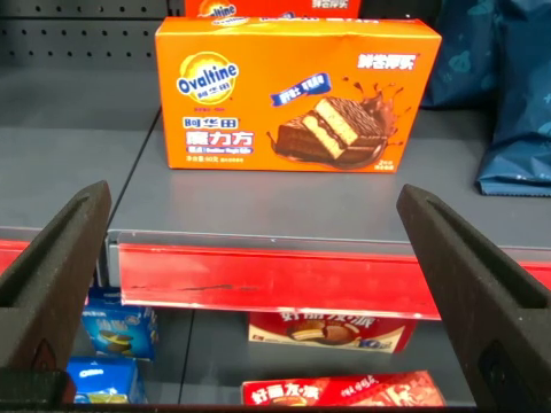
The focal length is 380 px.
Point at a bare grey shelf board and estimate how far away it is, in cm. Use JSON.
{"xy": [230, 360], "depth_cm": 62.8}
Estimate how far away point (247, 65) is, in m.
0.246
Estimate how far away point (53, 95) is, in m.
0.403
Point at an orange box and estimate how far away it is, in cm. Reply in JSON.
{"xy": [292, 92], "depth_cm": 26.0}
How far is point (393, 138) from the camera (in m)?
0.289
